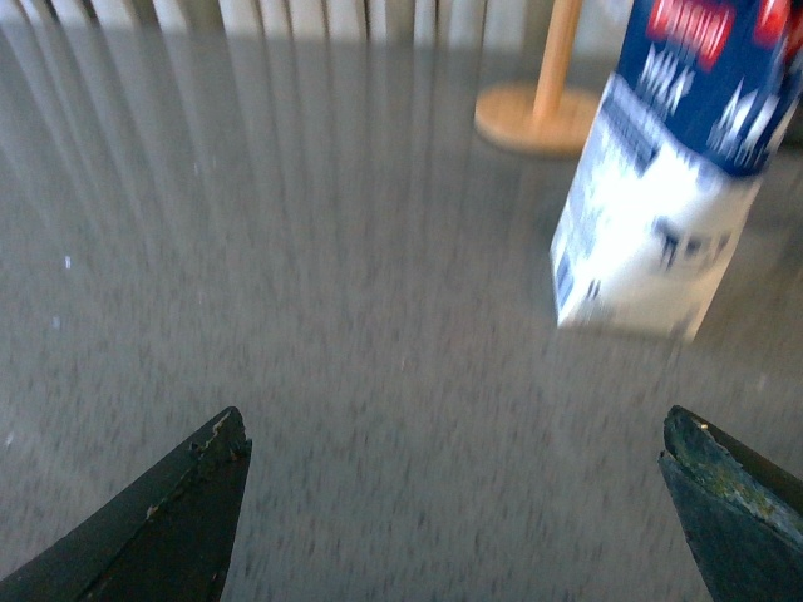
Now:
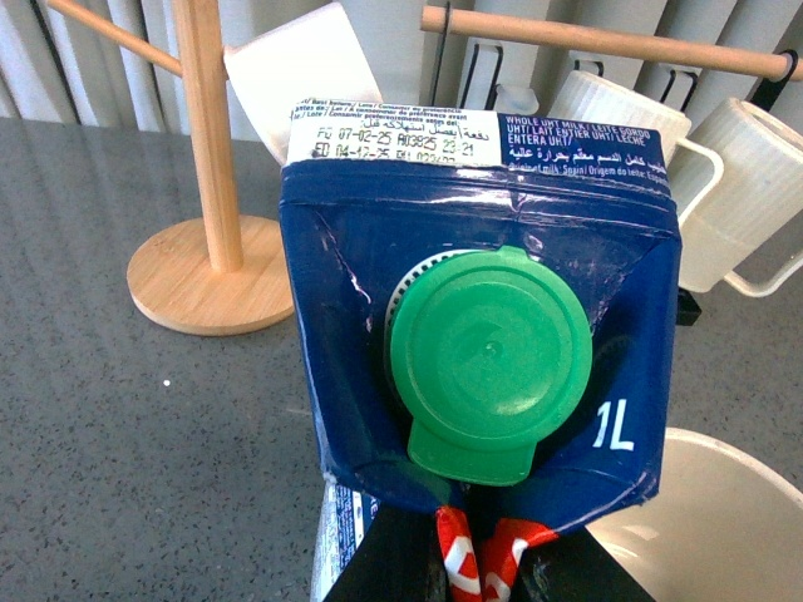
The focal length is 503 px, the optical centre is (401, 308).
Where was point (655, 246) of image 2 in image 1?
moved
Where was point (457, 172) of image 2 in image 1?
out of view
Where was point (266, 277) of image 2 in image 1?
[579, 119]
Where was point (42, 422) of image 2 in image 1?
[471, 191]
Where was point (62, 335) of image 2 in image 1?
[450, 153]
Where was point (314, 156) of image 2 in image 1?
out of view
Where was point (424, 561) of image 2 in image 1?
on the gripper
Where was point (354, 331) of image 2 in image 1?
moved
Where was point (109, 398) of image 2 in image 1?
[505, 183]
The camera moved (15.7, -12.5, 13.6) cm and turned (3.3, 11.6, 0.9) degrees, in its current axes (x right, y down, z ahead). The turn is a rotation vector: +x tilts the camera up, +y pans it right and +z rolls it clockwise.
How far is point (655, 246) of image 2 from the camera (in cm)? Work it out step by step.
In image 1: it moved, so can't triangulate
Depth by eye ≈ 7.8 cm
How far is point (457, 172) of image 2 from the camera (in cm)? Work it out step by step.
In image 1: out of view, so can't triangulate
Depth by eye ≈ 8.2 cm
